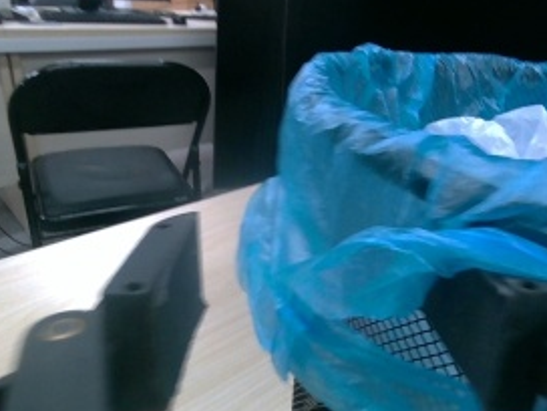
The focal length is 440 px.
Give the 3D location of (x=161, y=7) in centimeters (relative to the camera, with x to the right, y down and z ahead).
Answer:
(-47.7, -84.5, 186.7)

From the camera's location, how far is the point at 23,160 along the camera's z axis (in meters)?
0.974

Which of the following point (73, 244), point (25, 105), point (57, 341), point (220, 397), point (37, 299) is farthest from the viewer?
point (25, 105)

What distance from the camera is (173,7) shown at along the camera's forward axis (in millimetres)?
2029

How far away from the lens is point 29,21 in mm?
1432

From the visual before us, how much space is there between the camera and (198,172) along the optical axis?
4.029ft

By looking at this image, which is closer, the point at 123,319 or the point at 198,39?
the point at 123,319

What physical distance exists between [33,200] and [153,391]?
109.5 centimetres

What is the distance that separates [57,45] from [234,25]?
579mm

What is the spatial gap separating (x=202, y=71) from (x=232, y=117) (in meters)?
0.234

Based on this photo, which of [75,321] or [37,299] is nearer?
[75,321]

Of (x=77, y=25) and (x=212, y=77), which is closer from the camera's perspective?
(x=77, y=25)

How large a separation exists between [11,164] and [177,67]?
829 millimetres

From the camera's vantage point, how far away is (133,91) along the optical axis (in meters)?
0.950

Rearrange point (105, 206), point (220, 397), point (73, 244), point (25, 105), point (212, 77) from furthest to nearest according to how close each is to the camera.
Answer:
point (212, 77), point (105, 206), point (25, 105), point (73, 244), point (220, 397)

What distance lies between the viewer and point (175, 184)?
3.911 ft

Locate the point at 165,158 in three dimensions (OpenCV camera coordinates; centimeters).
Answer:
(-33.1, -14.5, 134.1)

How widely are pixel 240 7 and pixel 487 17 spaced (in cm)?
77.5

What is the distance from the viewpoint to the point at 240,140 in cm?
176.1

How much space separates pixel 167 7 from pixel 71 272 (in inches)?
68.88

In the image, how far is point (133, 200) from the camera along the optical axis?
43.28 inches

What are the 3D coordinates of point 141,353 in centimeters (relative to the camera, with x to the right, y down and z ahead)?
(-2.4, 2.7, 7.7)

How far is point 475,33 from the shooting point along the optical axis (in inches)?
49.04
